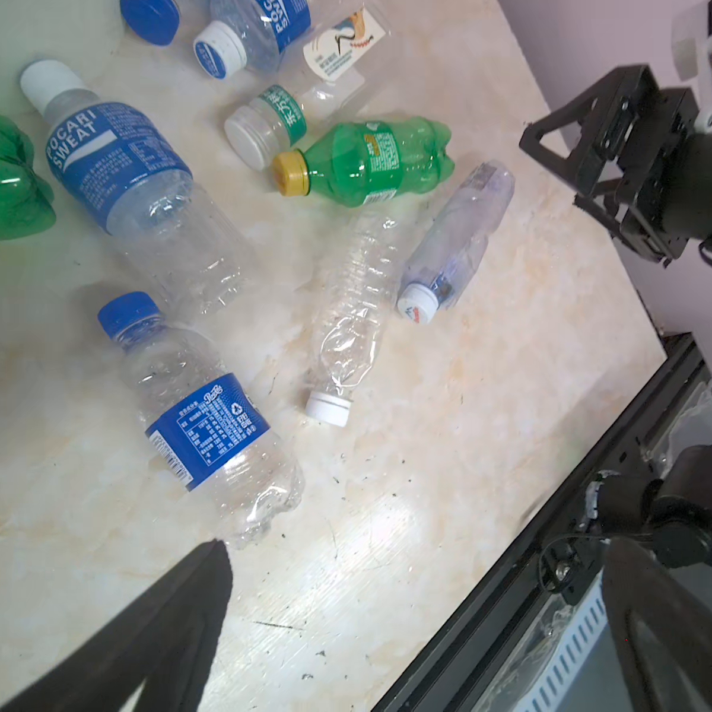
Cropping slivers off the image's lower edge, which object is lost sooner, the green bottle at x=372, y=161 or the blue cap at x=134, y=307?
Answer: the blue cap
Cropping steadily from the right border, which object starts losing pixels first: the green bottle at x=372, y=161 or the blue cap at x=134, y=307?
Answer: the green bottle
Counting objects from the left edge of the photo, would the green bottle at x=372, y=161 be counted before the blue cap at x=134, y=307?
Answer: no
